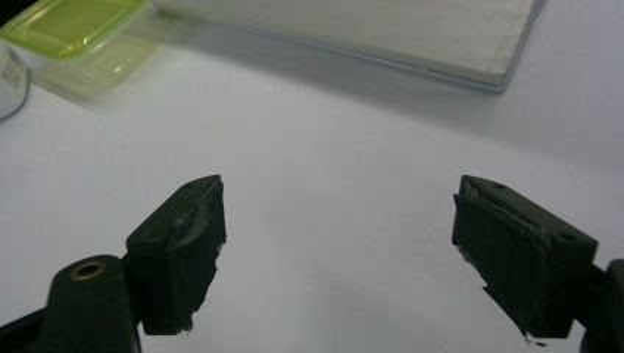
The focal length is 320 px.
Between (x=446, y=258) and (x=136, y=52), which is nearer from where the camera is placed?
(x=446, y=258)

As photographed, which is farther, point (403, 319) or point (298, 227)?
point (298, 227)

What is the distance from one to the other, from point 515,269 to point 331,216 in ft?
0.43

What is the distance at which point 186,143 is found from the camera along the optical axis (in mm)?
261

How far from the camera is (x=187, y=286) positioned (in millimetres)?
73

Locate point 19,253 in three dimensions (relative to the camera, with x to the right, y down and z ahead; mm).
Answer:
(-215, 57, 235)

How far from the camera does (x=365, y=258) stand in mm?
182

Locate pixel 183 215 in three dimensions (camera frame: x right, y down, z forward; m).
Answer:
(-0.030, 0.009, 0.076)

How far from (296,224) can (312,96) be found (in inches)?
4.37

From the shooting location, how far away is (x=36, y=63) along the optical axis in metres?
0.37

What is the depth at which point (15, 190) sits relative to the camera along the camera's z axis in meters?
0.27

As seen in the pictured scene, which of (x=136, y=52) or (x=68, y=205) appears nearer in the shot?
(x=68, y=205)

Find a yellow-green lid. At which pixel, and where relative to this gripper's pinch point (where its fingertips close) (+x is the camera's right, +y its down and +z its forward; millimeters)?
(72, 28), offset (-230, -147, 183)

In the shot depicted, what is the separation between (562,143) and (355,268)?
147 millimetres

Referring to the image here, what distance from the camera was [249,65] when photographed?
0.30m

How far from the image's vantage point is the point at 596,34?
0.745 ft

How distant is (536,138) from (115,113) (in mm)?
342

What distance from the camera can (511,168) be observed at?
0.19m
